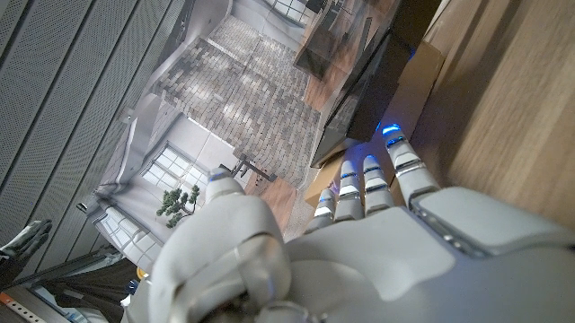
**Tell me by how much pixel (106, 16) is farther from the camera than pixel (203, 77). In centimeters, please. A rough figure will do.**
41

**Could you estimate how far the router at (373, 85) is from the camera (centimeters)? A rough figure will do.**
15

**Which is nearer to the camera, would you say: pixel (492, 158) or pixel (149, 207)?**
pixel (492, 158)

**What distance is there between pixel (492, 158) and pixel (428, 61) (centimeters)? A rough figure will do.**
19

**How far does pixel (428, 61) lie from the point of view of this shot (centimeters)? A rough figure will do.**
25

**what is distance of pixel (54, 152) to the camera
In centimeters, please. A rough figure will do.**
128

**How far into the scene is pixel (94, 12), counting from the camera (centimeters)? A rough figure will do.**
115

**How long would a straight line from pixel (94, 12) to the router at (373, 85) be (centimeters)? A rough figure will do.**
174

